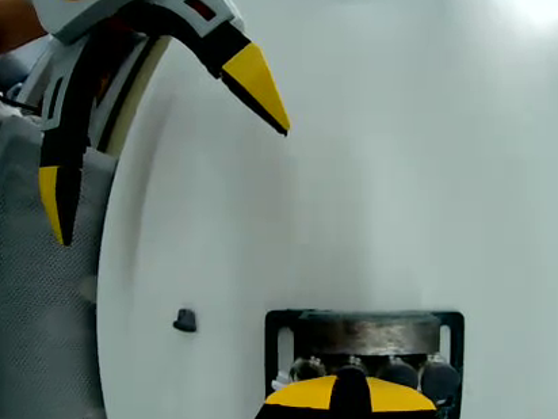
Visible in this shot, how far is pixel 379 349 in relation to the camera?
0.427 feet

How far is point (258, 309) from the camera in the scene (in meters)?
0.197

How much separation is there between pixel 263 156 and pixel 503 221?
0.658 ft

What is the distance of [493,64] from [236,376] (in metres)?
0.389

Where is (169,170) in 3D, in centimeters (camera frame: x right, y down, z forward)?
(-10.4, -3.8, 25.8)

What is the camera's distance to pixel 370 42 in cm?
26.0

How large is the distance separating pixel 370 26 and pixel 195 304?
0.329 m

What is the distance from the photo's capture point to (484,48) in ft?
0.763

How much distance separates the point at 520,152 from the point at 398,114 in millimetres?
118

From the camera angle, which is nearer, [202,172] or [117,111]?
[202,172]

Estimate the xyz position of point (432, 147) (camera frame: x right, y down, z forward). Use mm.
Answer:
(121, -54, 206)

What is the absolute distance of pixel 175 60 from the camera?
12.69 inches

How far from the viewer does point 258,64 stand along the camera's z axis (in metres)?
0.127

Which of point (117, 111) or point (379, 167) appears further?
point (117, 111)

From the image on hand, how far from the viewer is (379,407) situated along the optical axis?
73 millimetres

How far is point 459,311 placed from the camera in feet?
0.530

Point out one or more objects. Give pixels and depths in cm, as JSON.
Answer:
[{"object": "dark vise", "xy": [366, 328], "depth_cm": 13.6}]

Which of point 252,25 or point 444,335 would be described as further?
point 252,25
